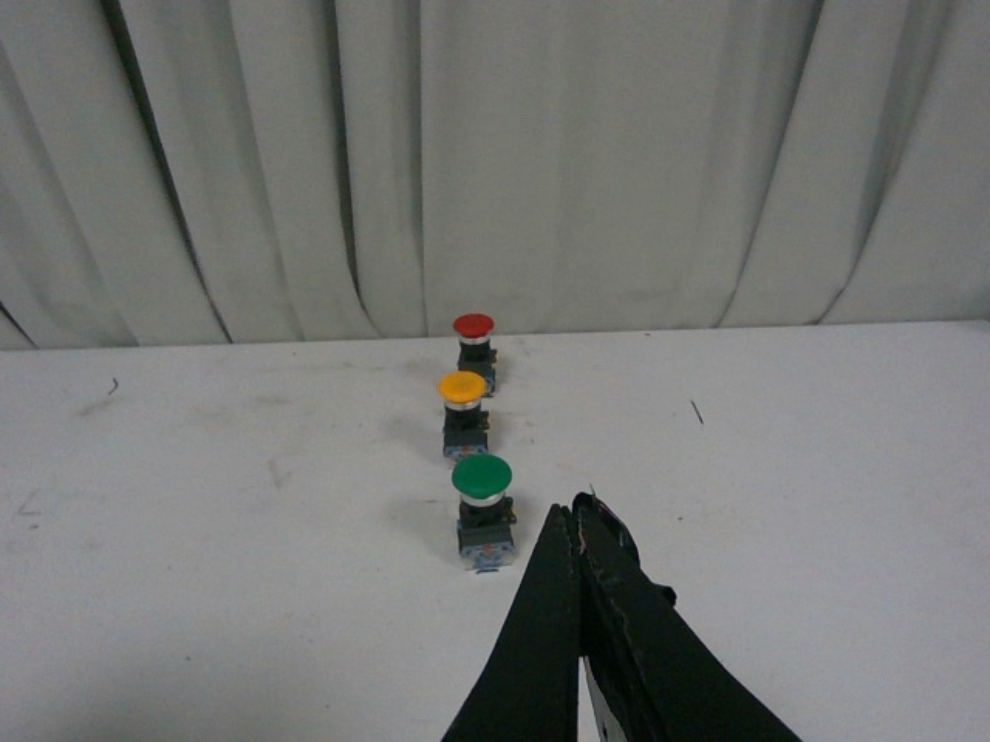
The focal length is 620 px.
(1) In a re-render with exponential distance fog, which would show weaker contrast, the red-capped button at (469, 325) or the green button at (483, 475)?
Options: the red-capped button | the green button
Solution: the red-capped button
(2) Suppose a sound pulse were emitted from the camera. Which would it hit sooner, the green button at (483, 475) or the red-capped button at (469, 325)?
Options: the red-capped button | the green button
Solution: the green button
